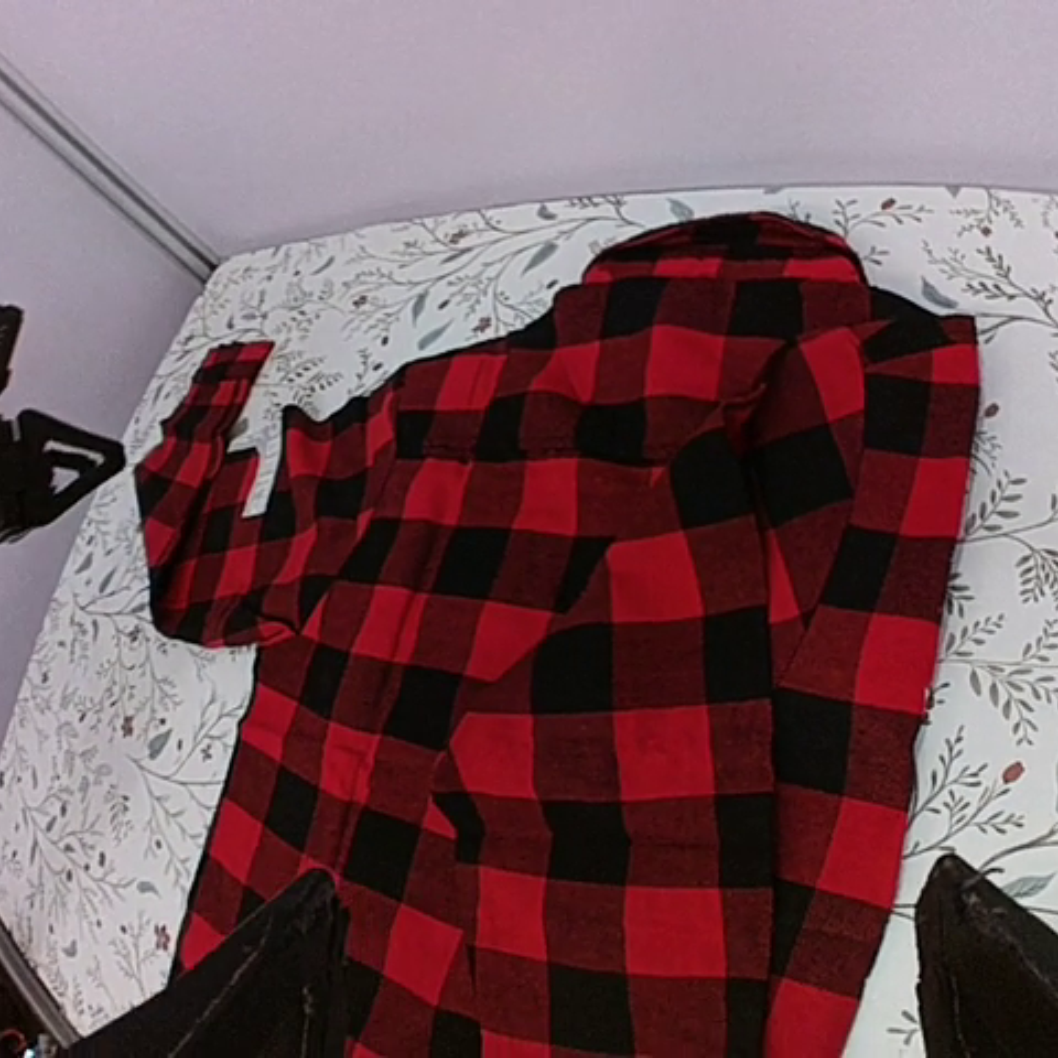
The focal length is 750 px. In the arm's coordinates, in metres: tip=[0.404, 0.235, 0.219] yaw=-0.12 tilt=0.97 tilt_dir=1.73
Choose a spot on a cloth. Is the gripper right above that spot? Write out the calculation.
Cloth: at (589, 596)
Spot straight below the gripper: (830, 881)
Error right in the image ≈ -0.091 m
Error up in the image ≈ 0.129 m
Image right, in the arm's axes = (cos(yaw), sin(yaw)) = (cos(-0.12), sin(-0.12)) = (0.993, -0.120)
Image up, in the arm's axes = (-sin(yaw), cos(yaw)) = (0.120, 0.993)
Move = error right * image right + error up * image up = -0.091 * (0.993, -0.120) + 0.129 * (0.120, 0.993) = (-0.075, 0.139) m
Goal = tip + move = (0.404, 0.235) + (-0.075, 0.139) = (0.329, 0.374) m
Distance to move = sqrt((-0.075)^2 + 0.139^2) = 0.158 m
Lined up (within 0.02 m)? 0.158 >= 0.02, so no
